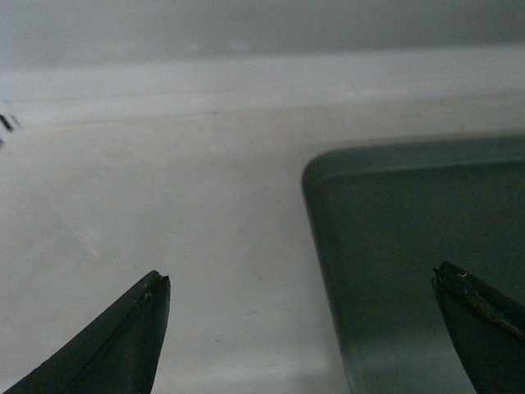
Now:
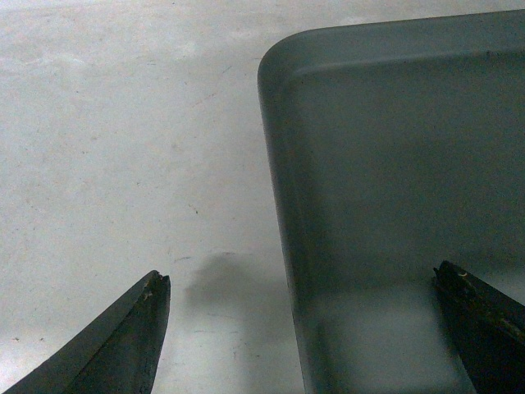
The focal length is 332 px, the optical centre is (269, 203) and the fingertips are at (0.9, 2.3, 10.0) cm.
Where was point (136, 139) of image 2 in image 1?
[211, 224]
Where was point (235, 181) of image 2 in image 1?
[286, 258]
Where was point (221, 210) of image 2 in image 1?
[277, 278]
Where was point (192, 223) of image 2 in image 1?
[257, 287]
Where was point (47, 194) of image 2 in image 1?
[150, 263]
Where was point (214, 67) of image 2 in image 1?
[263, 169]
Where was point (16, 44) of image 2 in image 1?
[113, 147]
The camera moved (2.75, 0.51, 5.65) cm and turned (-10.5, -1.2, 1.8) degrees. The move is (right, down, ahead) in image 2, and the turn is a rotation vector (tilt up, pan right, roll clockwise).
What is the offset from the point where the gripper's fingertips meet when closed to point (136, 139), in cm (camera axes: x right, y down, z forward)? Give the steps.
In image 1: (211, 224)
Lens distortion: small
Corrected for the turn = (211, 224) rotated by (10.5, 1.2, -1.8) degrees = (218, 165)
Shift in x = 218 − 136 = 82 px
Pixels from centre = 218 − 269 = -51 px
Depth = (focal length × move right − pixels from centre × move ahead) ÷ shift = (332 × 2.75 − (-51) × 5.65) ÷ 82 = (913 − (-288.15)) ÷ 82 = 1201.15 ÷ 82 = 14.6 cm
Right of the camera = (x − centre x) × depth ÷ focal length = (136 − 269) × 14.6 ÷ 332 = -5.8 cm
Down from the camera = (y − centre y) × depth ÷ focal length = (139 − 203) × 14.6 ÷ 332 = -2.8 cm
Offset = (right, down, depth) − fingertips = (-5.8, -2.8, 14.6) − (0.9, 2.3, 10.0) = (-6.7, -5.1, 4.6) cm
Is that point where the fingertips would close? no
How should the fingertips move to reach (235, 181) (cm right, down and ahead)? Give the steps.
In image 1: (286, 258)
Lens distortion: small
Corrected for the turn = (286, 258) rotated by (10.5, 1.2, -1.8) degrees = (293, 196)
Shift in x = 293 − 235 = 58 px
Pixels from centre = 293 − 269 = 24 px
Depth = (focal length × move right − pixels from centre × move ahead) ÷ shift = (332 × 2.75 − 24 × 5.65) ÷ 58 = (913 − 135.6) ÷ 58 = 777.4 ÷ 58 = 13.4 cm
Right of the camera = (x − centre x) × depth ÷ focal length = (235 − 269) × 13.4 ÷ 332 = -1.4 cm
Down from the camera = (y − centre y) × depth ÷ focal length = (181 − 203) × 13.4 ÷ 332 = -0.9 cm
Offset = (right, down, depth) − fingertips = (-1.4, -0.9, 13.4) − (0.9, 2.3, 10.0) = (-2.3, -3.2, 3.4) cm
Is that point where the fingertips would close? no
